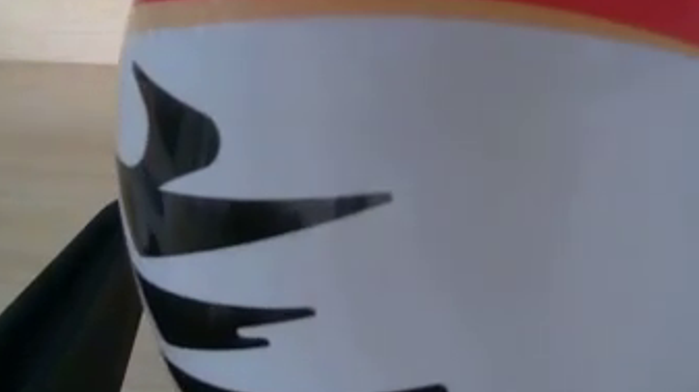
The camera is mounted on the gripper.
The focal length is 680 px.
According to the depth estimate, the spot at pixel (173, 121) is 0.062 metres from the camera.
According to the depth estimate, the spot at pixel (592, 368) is 0.061 metres from the camera.
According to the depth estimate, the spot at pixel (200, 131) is 0.061 metres from the camera.
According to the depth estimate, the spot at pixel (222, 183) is 0.061 metres from the camera.
